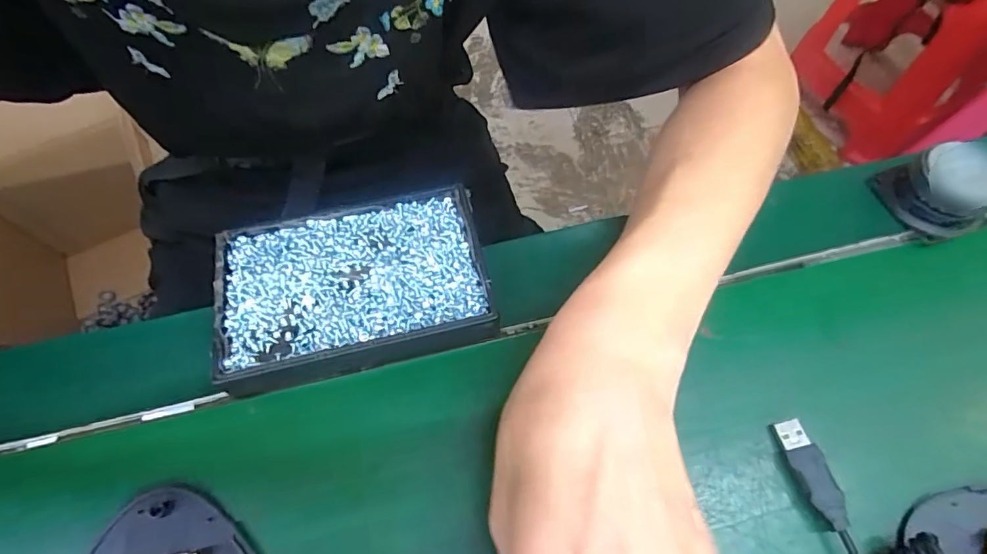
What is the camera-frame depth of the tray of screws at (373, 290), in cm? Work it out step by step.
Edge pixels: (213, 323), (486, 266)
Real size parallel to the image plane ≈ 14.7 cm
Size in pixels = √((486 − 213)² + (323 − 266)²) = 279 px
Focal length ≈ 510 px
Depth = focal length × real size ÷ size in pixels = 510 × 14.7 ÷ 279 = 26.9 cm
